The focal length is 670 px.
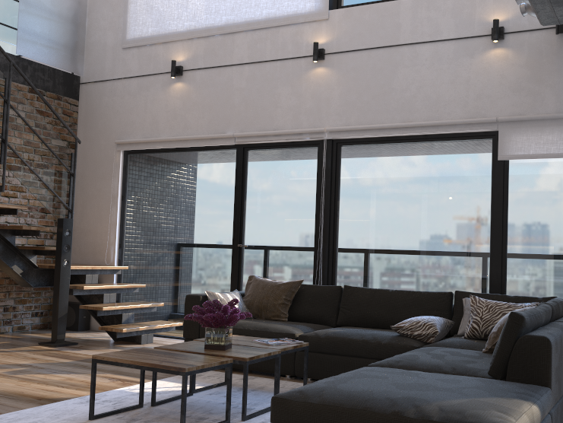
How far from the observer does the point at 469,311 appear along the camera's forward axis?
4967 mm

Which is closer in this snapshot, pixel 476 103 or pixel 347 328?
pixel 347 328

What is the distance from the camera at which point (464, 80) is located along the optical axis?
578cm

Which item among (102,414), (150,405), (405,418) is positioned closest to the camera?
(405,418)

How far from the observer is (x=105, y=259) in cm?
772

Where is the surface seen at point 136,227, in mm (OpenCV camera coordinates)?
(-1617, 175, 7617)

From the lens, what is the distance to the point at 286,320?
18.6ft

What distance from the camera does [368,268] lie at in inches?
244

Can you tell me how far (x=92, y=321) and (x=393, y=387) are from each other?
5.56 meters

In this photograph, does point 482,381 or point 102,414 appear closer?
point 482,381

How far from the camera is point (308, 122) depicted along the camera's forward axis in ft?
21.4

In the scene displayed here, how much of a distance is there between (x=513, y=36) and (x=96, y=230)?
4943 mm

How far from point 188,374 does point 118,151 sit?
4.81 m

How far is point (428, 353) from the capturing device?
156 inches

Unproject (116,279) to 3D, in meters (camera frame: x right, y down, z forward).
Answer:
(-1.85, 0.77, 7.67)

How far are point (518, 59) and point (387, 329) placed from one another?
2501 mm

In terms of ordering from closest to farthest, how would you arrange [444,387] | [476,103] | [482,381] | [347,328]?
[444,387], [482,381], [347,328], [476,103]

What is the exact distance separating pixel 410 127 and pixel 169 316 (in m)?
3.29

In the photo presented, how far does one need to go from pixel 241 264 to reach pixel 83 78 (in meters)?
3.10

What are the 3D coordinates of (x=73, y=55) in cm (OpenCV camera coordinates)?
(-241, -180, 797)

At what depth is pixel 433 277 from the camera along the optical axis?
588 centimetres

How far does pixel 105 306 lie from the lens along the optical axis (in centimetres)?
656

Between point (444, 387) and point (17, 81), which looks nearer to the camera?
point (444, 387)
